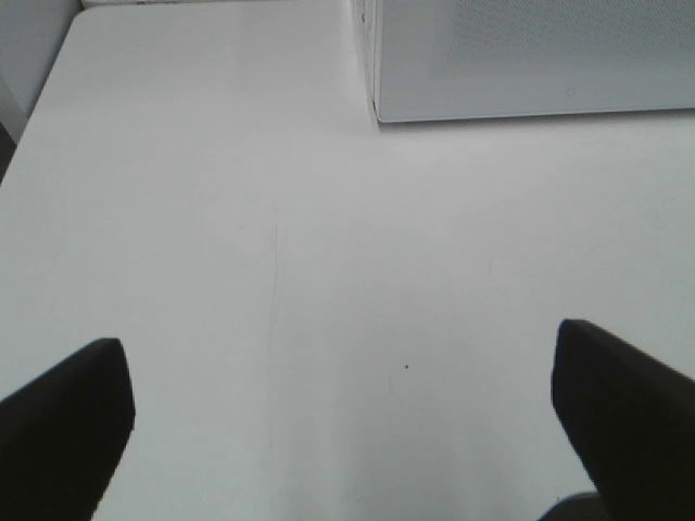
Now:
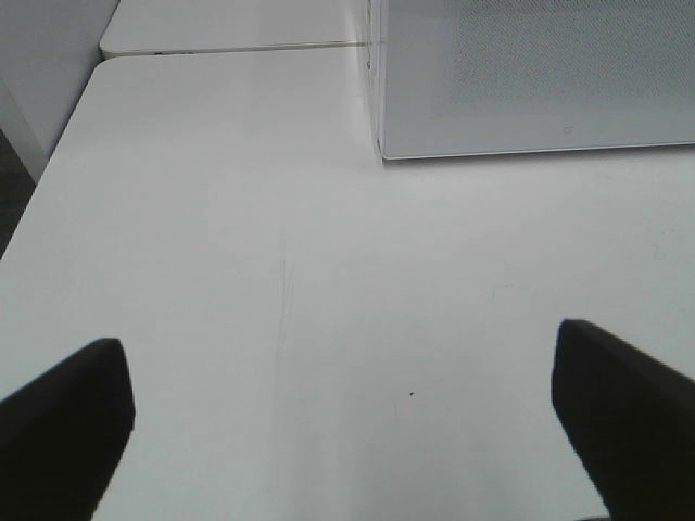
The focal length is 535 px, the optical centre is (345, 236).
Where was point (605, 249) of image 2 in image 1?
[603, 216]
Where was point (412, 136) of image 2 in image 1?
[408, 97]
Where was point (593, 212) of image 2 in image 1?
[592, 178]
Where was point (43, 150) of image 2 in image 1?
[22, 108]
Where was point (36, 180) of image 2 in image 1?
[15, 141]
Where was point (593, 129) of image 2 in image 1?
[596, 92]
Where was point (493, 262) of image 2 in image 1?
[489, 229]
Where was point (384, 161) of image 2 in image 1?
[380, 124]
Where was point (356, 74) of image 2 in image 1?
[350, 28]
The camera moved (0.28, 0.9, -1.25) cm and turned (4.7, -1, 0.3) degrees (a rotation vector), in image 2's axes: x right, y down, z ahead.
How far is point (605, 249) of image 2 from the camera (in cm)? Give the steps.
Same point in image 1: (603, 216)
Lens distortion: small
With the camera's turn undone = (603, 216) rotated by (-4.7, 1, -0.3) degrees = (615, 259)
Shift in x = 615 − 605 = 10 px
Pixels from centre = 615 − 345 = 270 px
Depth = (focal length × move right − pixels from centre × move ahead) ÷ shift = (535 × 0.28 − 270 × (-1.25)) ÷ 10 = (149.8 − (-337.5)) ÷ 10 = 487.3 ÷ 10 = 48.7 cm
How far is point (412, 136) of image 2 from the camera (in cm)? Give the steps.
Same point in image 1: (408, 97)
Lens distortion: small
With the camera's turn undone = (408, 97) rotated by (-4.7, 1, -0.3) degrees = (416, 142)
Shift in y = 142 − 136 = 6 px, too small to triangulate
Depth ≈ 51.6 cm
